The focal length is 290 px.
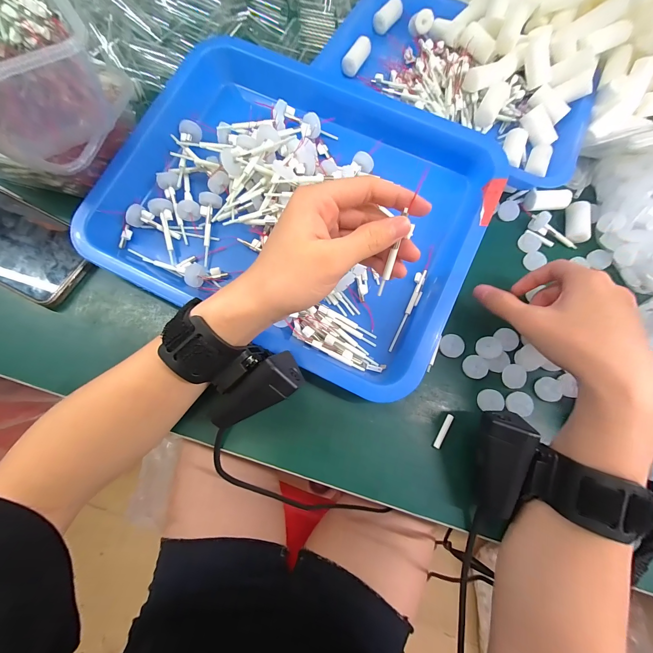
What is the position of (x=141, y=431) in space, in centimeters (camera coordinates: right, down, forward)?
(-12.9, 7.3, 20.2)

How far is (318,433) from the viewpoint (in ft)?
0.811

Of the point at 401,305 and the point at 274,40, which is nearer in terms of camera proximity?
the point at 401,305

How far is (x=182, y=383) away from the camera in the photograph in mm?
192

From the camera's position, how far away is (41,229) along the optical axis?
10.70 inches

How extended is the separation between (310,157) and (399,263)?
0.505ft

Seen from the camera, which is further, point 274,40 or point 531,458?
point 274,40

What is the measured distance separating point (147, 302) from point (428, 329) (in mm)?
255

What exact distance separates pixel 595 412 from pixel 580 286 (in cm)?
8.8

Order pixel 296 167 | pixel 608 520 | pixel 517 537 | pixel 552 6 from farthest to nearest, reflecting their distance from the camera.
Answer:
pixel 552 6
pixel 296 167
pixel 517 537
pixel 608 520

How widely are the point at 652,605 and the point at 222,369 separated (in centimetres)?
147.1

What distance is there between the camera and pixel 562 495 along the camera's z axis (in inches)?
7.44

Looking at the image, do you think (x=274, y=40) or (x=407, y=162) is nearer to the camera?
(x=407, y=162)

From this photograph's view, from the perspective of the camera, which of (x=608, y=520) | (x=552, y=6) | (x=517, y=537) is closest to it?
(x=608, y=520)

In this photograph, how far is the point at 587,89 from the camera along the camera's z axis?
0.308m

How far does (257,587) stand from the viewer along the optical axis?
1.208 ft

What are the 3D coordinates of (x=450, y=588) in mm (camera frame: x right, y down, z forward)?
(166, 351, 389)

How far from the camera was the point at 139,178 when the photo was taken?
0.924 ft

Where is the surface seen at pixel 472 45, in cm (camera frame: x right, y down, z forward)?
(16.0, -30.9, 32.0)

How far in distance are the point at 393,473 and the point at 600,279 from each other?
213 millimetres

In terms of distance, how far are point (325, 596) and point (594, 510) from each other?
0.348 meters

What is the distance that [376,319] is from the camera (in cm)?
26.8

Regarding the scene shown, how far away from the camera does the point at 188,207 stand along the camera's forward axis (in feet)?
0.899
